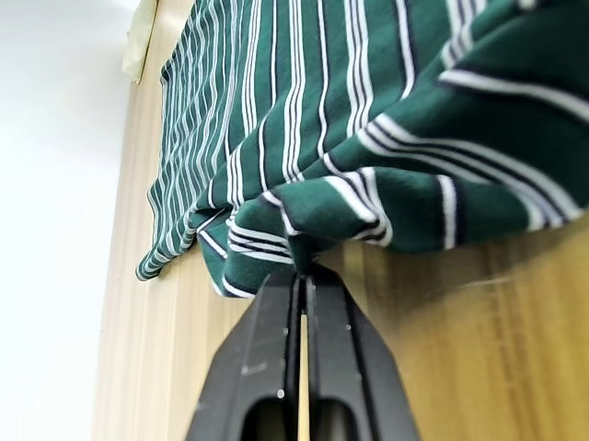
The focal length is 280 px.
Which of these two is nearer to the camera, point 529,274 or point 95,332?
point 529,274

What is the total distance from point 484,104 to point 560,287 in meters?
0.05

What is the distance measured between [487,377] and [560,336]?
0.074 ft

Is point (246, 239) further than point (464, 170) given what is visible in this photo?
Yes

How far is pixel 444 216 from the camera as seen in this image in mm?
71

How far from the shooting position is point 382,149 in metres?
0.08

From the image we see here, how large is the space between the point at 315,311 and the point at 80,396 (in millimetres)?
693

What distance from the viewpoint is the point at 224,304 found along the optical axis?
203mm

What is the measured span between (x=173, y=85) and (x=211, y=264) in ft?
1.13

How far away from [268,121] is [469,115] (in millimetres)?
106

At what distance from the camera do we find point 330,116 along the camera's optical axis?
120mm

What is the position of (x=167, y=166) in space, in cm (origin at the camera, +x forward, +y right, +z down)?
(34.6, -16.4, -9.0)

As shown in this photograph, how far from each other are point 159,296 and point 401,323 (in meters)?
0.30

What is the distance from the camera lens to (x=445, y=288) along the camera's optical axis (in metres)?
0.09

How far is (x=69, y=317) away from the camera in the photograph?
1.839 ft

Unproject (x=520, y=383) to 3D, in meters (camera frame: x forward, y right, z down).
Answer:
(0.077, 0.062, 0.040)

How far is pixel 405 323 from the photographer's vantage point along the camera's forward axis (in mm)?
100

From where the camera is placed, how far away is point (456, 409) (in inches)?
3.42

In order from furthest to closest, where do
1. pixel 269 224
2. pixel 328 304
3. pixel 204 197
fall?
pixel 204 197, pixel 269 224, pixel 328 304

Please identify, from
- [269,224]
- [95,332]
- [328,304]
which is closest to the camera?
[328,304]

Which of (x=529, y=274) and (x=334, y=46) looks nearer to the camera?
(x=529, y=274)

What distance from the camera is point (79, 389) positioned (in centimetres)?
53.7

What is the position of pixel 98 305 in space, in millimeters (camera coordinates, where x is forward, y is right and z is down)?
(601, -433, 143)
